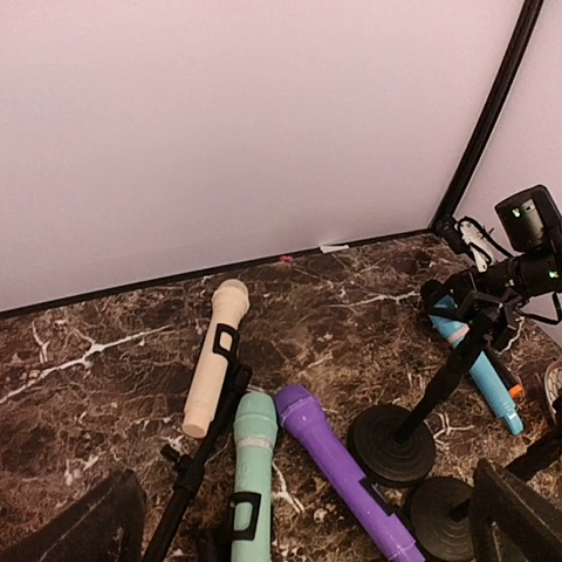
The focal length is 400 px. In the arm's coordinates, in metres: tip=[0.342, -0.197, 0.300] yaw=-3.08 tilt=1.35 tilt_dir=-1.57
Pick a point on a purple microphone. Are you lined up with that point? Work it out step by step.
Purple microphone: at (299, 409)
Spot straight below the gripper: below the picture
Error right in the picture ~ 0.057 m
Error up in the picture ~ 0.200 m
Picture right, in the arm's axes = (cos(yaw), sin(yaw)) = (cos(-3.08), sin(-3.08)) = (-0.998, -0.062)
Picture up, in the arm's axes = (-sin(yaw), cos(yaw)) = (0.062, -0.998)
Move = error right * picture right + error up * picture up = 0.057 * (-0.998, -0.062) + 0.200 * (0.062, -0.998) = (-0.044, -0.203) m
Target = tip + move = (0.342, -0.197) + (-0.044, -0.203) = (0.298, -0.400) m
Distance to move = sqrt((-0.044)**2 + (-0.203)**2) = 0.208 m
Lined up (within 0.02 m)? 0.208 >= 0.02, so no
